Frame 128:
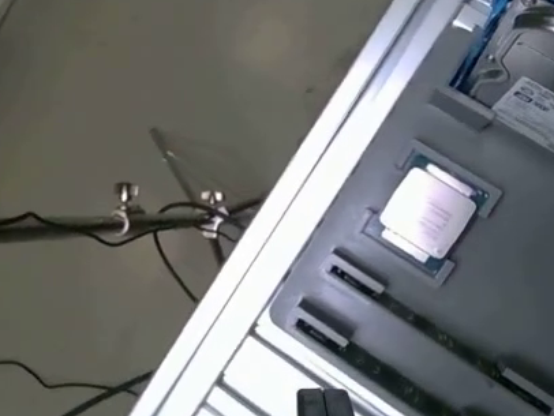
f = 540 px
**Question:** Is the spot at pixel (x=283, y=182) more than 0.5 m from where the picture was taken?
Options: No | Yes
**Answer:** No

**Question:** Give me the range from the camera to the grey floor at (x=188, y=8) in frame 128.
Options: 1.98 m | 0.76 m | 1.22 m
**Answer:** 1.22 m

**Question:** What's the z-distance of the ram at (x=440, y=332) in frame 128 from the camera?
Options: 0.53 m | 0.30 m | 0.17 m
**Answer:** 0.30 m

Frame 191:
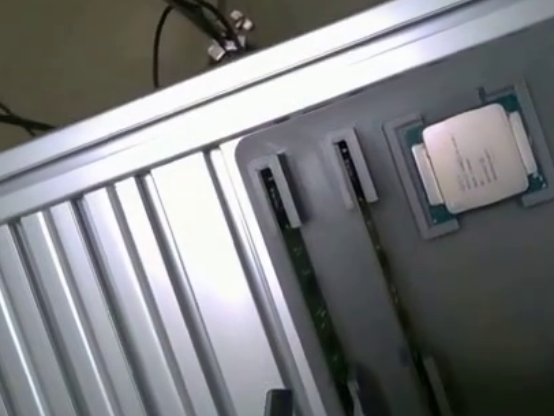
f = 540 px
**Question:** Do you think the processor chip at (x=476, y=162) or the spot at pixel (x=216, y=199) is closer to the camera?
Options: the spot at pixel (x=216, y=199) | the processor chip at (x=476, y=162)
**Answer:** the processor chip at (x=476, y=162)

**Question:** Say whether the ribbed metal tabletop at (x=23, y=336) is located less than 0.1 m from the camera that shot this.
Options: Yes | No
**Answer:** No

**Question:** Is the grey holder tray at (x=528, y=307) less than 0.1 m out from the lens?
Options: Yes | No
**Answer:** No

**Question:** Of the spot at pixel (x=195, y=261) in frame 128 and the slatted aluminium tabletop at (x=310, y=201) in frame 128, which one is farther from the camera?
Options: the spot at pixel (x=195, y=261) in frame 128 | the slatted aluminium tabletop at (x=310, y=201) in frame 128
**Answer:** the spot at pixel (x=195, y=261) in frame 128

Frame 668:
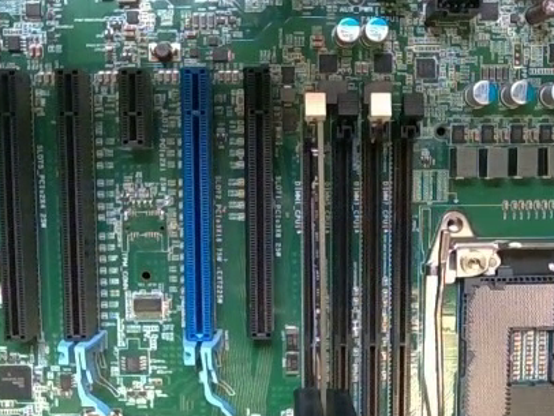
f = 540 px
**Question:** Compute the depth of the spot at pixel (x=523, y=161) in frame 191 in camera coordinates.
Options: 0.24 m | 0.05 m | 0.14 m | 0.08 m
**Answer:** 0.24 m

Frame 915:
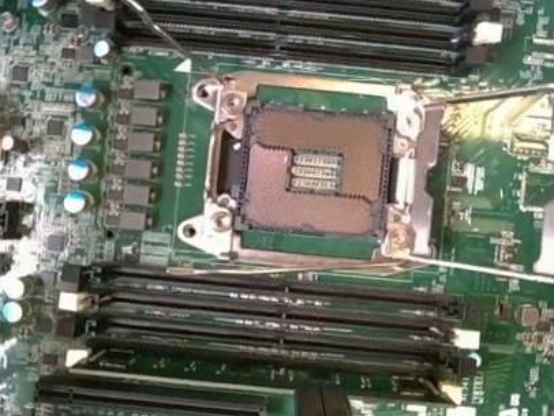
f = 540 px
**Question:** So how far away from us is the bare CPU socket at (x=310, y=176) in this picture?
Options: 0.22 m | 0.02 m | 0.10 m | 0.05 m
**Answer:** 0.22 m

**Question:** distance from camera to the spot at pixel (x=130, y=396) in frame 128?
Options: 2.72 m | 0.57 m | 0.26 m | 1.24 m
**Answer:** 1.24 m

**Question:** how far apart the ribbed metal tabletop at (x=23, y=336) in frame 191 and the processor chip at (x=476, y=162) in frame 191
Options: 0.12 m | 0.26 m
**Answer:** 0.26 m

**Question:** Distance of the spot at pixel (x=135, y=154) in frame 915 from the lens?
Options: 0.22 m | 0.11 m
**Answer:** 0.22 m

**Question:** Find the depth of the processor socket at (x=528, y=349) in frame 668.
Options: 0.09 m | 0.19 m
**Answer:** 0.19 m

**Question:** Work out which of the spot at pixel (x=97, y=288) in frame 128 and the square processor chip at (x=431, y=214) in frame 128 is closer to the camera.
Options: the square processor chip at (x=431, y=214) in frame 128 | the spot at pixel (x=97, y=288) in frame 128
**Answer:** the square processor chip at (x=431, y=214) in frame 128

